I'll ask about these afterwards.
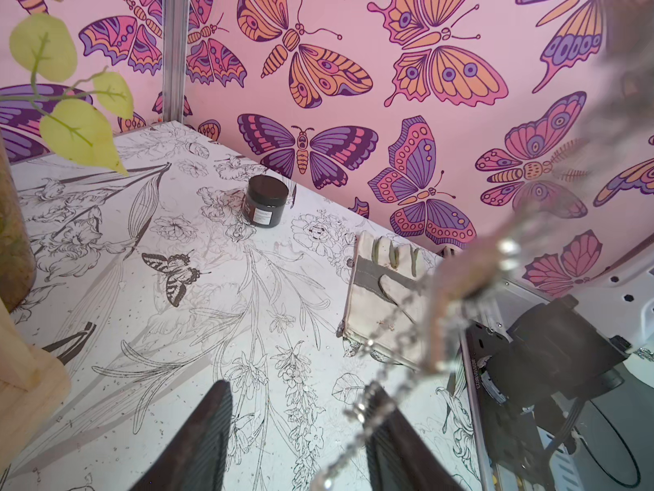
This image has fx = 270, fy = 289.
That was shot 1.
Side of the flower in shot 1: left.
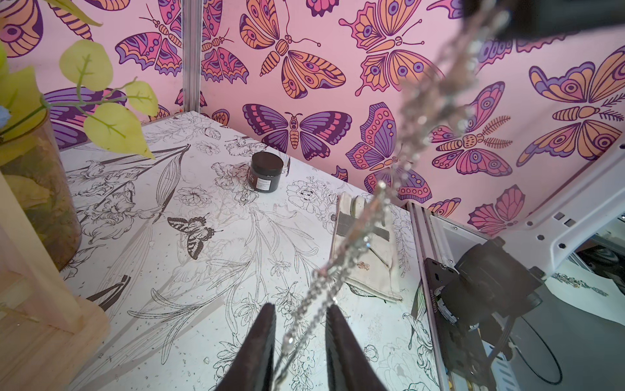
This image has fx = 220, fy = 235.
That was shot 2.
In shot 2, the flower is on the left.
